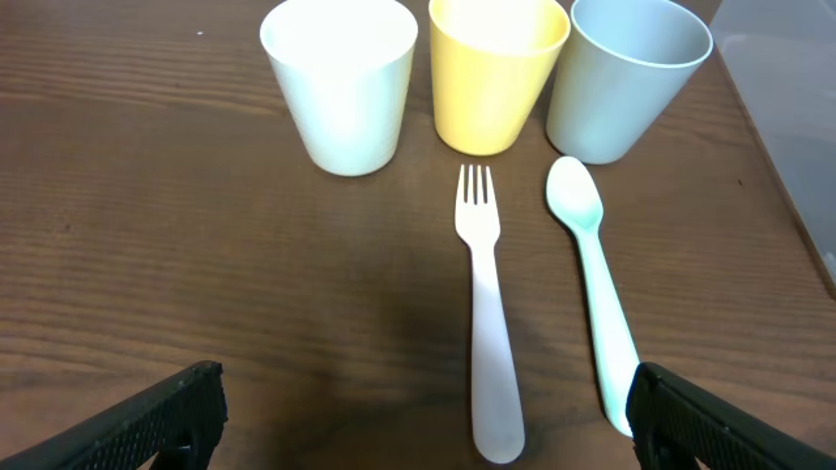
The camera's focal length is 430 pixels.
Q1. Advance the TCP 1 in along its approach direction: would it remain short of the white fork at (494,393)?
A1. yes

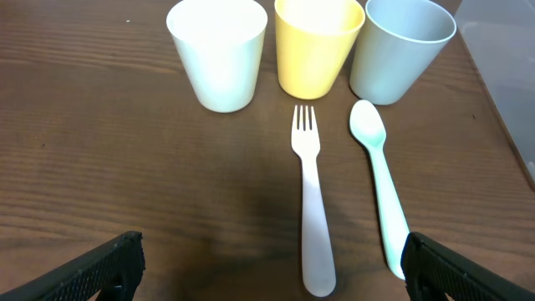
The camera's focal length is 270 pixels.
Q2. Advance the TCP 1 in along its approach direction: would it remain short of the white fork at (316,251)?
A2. yes

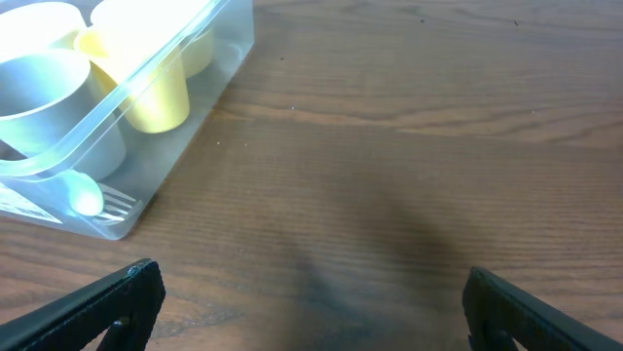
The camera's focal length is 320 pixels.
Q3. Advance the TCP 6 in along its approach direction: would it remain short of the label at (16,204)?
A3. no

